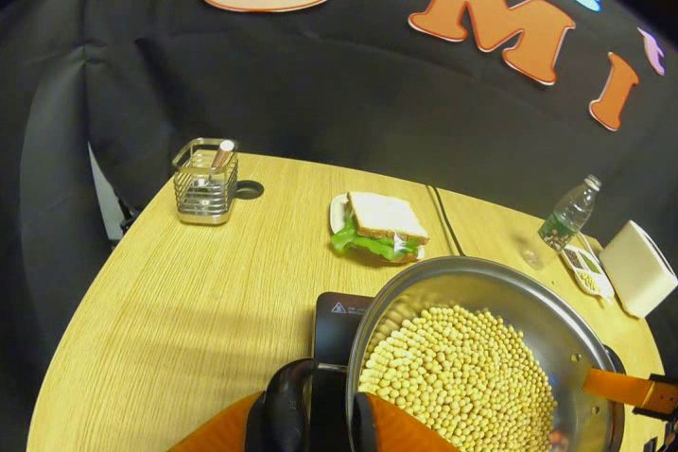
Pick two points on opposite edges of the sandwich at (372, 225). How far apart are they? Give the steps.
Real size ≈ 14.5 cm
Opposite edges: (331, 218), (428, 236)
Size in the image = sqrt((428 - 331)^2 + (236 - 218)^2) = 99 px
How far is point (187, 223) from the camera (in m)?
0.397
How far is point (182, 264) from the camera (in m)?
0.342
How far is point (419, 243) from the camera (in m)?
0.404
